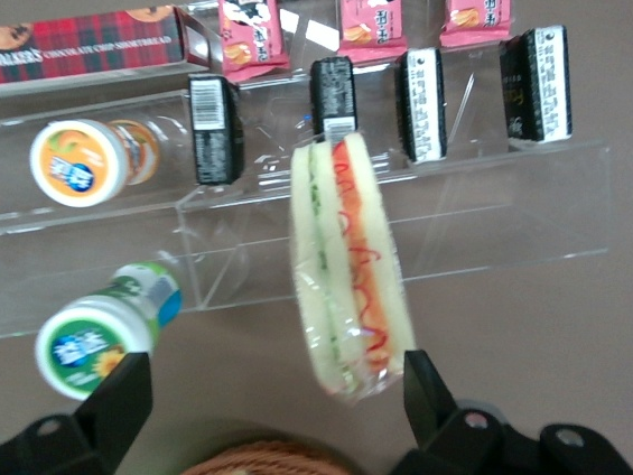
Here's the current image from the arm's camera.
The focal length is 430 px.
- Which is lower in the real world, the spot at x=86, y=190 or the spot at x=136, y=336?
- The spot at x=86, y=190
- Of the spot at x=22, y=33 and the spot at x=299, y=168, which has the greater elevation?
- The spot at x=299, y=168
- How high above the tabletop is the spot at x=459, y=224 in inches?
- 0.0 inches
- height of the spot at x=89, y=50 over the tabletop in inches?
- 4.4 inches
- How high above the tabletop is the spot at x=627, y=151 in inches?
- 0.0 inches
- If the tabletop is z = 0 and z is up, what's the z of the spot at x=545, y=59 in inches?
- 5.7 inches
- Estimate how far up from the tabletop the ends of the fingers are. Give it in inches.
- 11.6 inches
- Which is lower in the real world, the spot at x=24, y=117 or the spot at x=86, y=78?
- The spot at x=24, y=117
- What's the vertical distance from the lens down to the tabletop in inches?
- 17.2 inches
